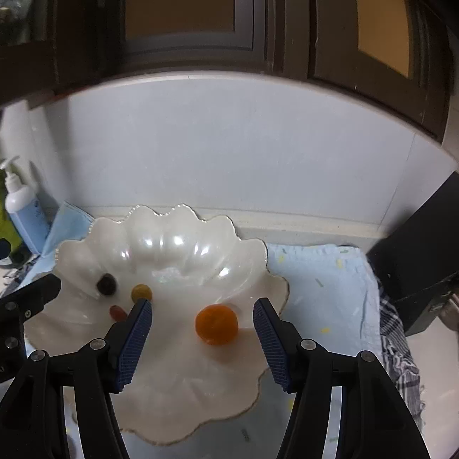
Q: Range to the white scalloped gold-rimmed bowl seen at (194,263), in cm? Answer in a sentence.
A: From the viewpoint of this photo, the white scalloped gold-rimmed bowl seen at (194,263) is 28.9 cm away.
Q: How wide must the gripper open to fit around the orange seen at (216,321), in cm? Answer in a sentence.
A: To fit around the orange seen at (216,321), the fingers should spread 4.3 cm.
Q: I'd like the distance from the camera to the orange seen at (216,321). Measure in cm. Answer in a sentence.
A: The distance from the camera to the orange seen at (216,321) is 20.5 cm.
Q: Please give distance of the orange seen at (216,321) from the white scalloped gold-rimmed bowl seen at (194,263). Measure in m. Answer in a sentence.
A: The white scalloped gold-rimmed bowl seen at (194,263) lies at a distance from the orange seen at (216,321) of about 0.101 m.
